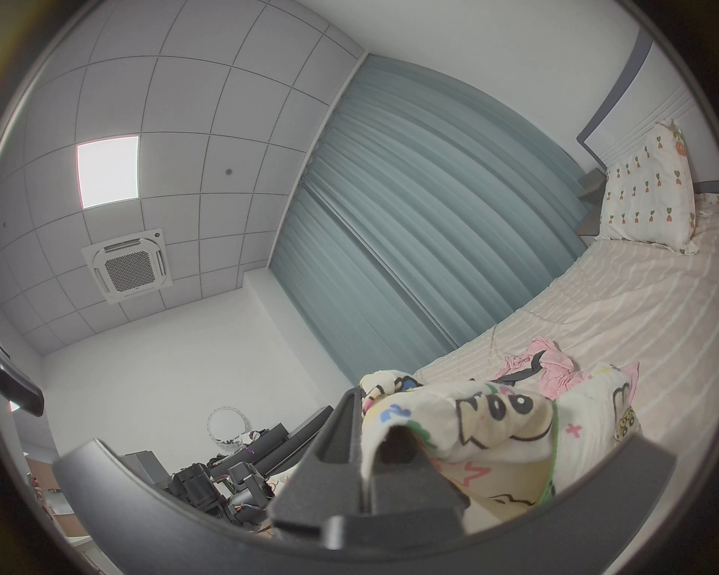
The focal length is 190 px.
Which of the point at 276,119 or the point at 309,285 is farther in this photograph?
the point at 309,285

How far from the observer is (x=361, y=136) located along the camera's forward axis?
1.60 metres

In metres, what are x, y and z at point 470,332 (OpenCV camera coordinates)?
(0.953, 0.385, 1.501)

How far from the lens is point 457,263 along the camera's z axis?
1.44 meters

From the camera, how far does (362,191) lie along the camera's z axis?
177.3 cm

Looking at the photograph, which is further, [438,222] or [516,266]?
[438,222]

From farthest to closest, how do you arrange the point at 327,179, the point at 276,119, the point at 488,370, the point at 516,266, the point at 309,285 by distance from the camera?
1. the point at 309,285
2. the point at 327,179
3. the point at 276,119
4. the point at 516,266
5. the point at 488,370

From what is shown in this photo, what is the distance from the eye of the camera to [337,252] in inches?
85.00

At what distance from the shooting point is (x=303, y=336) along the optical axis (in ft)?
8.98

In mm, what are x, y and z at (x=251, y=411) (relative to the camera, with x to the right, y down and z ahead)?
(-1377, 1593, 2037)

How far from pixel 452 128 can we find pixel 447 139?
10.7 centimetres

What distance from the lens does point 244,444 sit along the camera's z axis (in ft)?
5.24

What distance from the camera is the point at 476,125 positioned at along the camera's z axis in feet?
3.40

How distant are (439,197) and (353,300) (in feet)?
4.49

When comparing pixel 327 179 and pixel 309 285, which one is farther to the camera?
pixel 309 285

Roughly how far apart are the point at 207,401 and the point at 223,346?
2.635 ft

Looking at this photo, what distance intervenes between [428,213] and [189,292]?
325.1 cm

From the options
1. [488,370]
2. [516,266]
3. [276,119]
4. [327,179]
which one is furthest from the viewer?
[327,179]

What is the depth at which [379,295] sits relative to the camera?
1971 mm

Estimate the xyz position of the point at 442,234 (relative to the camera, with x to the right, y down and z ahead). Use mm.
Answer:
(669, -430, 1451)

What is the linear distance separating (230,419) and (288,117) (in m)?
3.45

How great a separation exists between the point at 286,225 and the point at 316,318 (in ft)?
4.61

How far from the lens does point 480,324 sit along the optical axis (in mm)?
1431
